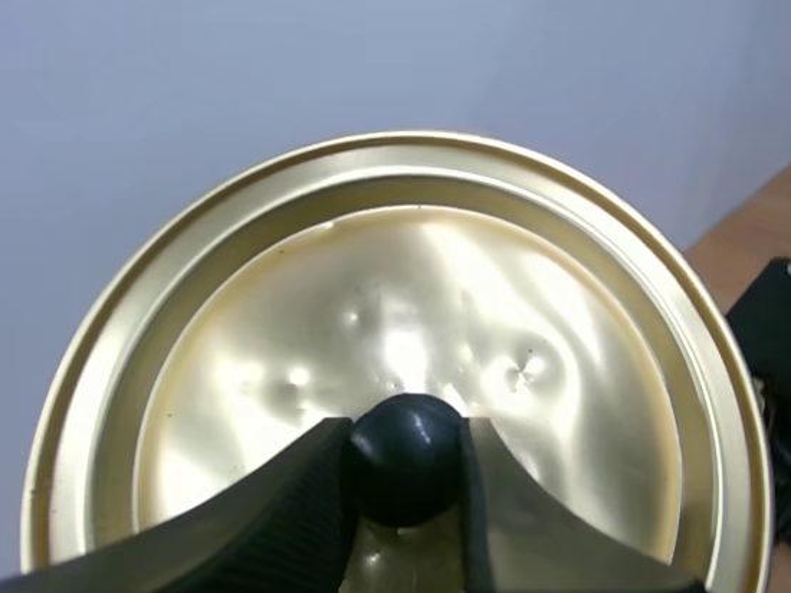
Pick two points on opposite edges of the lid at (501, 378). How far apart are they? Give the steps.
Actual size: about 16.4 cm
Edge pixels: (76, 335), (756, 404)
Size in pixels = sqrt((756 - 76)^2 + (404 - 335)^2) = 683 px
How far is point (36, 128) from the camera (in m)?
0.239
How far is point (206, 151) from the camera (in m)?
0.287
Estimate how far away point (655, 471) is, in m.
0.139
